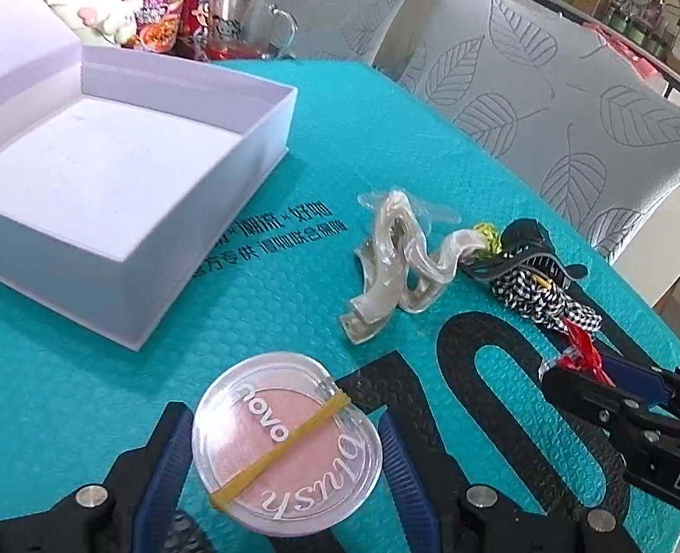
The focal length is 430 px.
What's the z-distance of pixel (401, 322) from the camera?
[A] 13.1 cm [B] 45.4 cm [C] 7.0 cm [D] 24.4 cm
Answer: D
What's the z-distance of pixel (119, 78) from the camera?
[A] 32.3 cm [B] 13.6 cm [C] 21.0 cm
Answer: A
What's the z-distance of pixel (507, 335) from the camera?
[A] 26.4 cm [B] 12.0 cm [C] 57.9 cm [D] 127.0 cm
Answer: A
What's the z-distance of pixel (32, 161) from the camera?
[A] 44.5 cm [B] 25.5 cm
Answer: B
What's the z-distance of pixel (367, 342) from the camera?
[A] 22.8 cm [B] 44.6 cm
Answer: A
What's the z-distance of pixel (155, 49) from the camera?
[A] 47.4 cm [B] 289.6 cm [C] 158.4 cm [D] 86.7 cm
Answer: A
